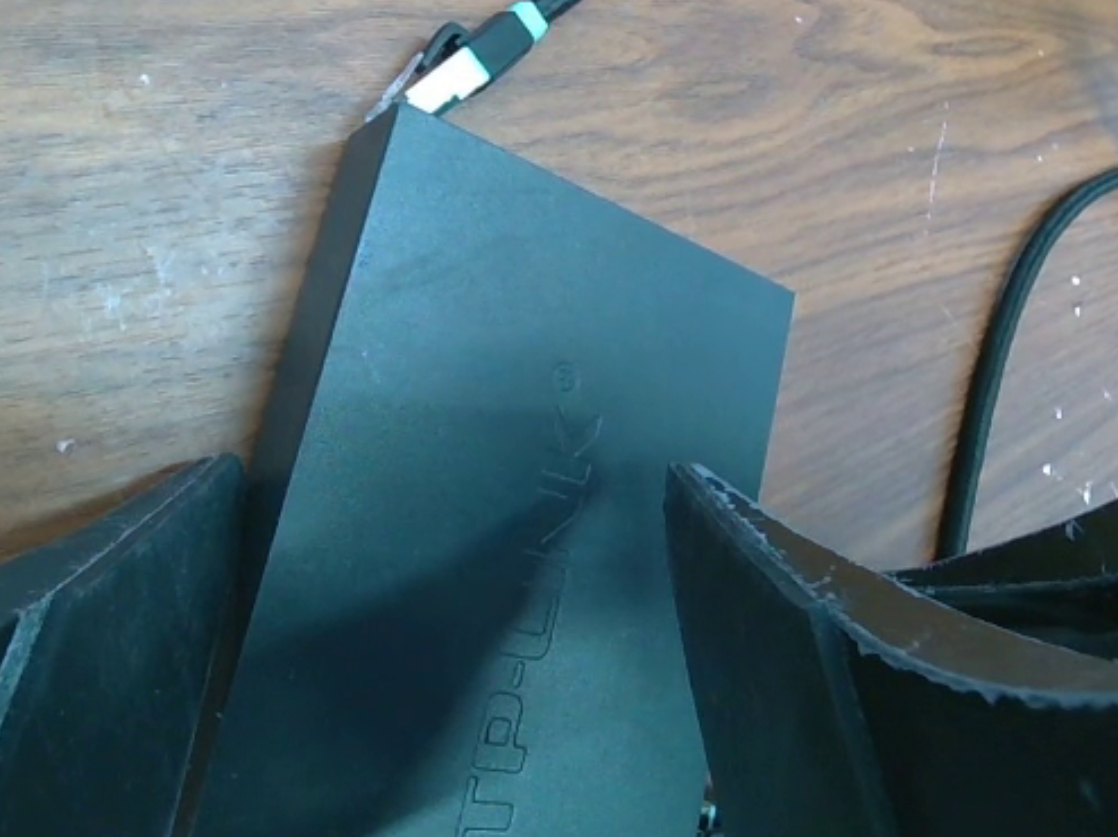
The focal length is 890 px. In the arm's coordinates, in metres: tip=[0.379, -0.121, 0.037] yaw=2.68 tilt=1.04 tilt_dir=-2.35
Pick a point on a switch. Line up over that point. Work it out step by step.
Switch: pixel (510, 467)
Where the gripper would land: (452, 480)
Gap right in the image ≈ 0.009 m
Gap up in the image ≈ 0.002 m
Image right, in the arm's axes = (cos(yaw), sin(yaw)) = (cos(2.68), sin(2.68)) = (-0.895, 0.445)
Image up, in the arm's axes = (-sin(yaw), cos(yaw)) = (-0.445, -0.895)
Move = gap right × image right + gap up × image up = 0.009 × (-0.895, 0.445) + 0.002 × (-0.445, -0.895) = (-0.009, 0.002) m
New position = tip + move = (0.379, -0.121) + (-0.009, 0.002) = (0.370, -0.119) m
Length of the move = √((-0.009)² + 0.002²) = 0.009 m
Lined up already (within 0.02 m)? 0.009 < 0.02, so yes
